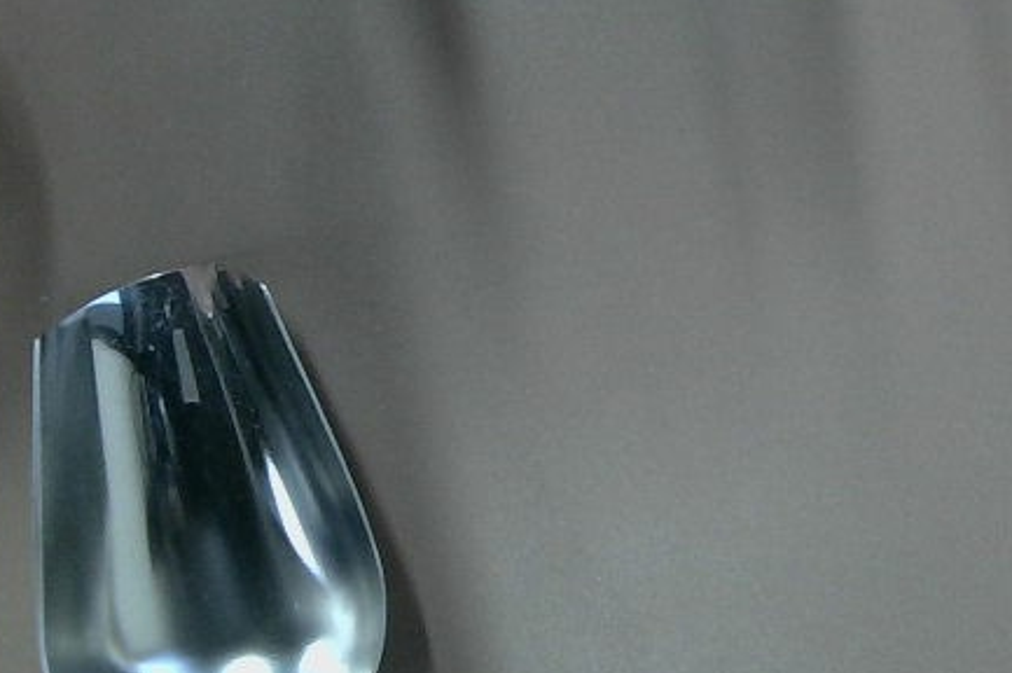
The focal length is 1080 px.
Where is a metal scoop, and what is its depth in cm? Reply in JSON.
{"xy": [213, 597], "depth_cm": 30.5}
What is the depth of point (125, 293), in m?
0.318
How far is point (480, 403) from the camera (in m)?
0.326
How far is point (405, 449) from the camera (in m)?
0.328
